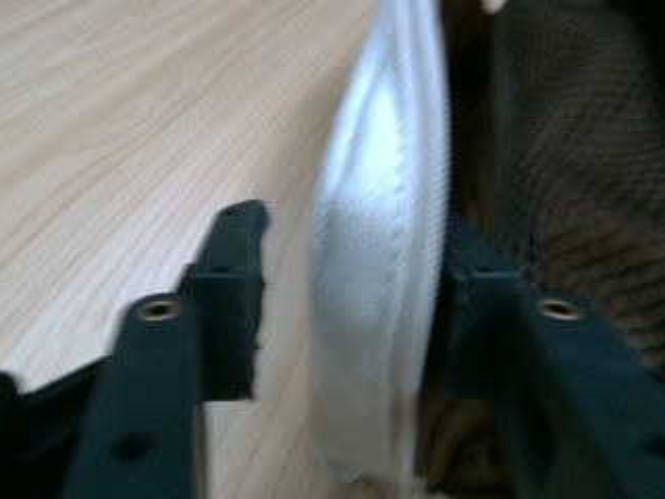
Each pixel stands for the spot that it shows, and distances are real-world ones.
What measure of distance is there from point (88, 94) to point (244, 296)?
19.5 cm

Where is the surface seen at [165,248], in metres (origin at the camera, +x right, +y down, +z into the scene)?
(-0.064, 0.000, 0.169)

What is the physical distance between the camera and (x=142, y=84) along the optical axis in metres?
0.23

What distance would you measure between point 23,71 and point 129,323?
225mm

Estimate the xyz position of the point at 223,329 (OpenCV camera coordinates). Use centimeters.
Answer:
(-2.0, 1.5, 8.1)

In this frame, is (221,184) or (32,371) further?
(221,184)

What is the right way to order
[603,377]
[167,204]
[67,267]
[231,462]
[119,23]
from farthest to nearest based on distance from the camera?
[119,23], [167,204], [67,267], [231,462], [603,377]

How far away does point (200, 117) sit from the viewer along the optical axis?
0.22m

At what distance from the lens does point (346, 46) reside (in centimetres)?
27.8

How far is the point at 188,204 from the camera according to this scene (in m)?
0.18

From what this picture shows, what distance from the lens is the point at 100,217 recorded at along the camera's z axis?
17.3 centimetres

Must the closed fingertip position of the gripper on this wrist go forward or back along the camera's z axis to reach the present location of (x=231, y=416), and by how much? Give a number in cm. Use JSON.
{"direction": "forward", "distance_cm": 2.7}

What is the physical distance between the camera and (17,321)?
143 millimetres

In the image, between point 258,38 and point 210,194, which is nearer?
point 210,194

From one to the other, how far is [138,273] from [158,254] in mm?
11

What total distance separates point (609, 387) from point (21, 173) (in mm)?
212

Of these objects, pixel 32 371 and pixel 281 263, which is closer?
pixel 32 371

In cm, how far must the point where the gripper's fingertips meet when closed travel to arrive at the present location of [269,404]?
6.4

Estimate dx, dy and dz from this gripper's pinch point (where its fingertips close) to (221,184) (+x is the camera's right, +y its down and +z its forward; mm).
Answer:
(-46, -24, 85)

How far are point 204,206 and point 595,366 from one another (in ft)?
0.51

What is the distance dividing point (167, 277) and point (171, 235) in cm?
1.9

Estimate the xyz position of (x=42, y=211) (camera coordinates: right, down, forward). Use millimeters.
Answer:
(-115, -15, 171)

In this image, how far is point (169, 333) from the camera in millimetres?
68

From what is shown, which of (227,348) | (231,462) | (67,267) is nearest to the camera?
(227,348)

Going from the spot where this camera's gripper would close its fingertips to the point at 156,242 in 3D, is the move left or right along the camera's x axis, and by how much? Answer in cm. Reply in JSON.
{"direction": "left", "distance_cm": 6.6}

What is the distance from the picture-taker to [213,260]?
8.5 cm

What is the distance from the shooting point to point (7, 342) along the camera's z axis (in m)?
0.14
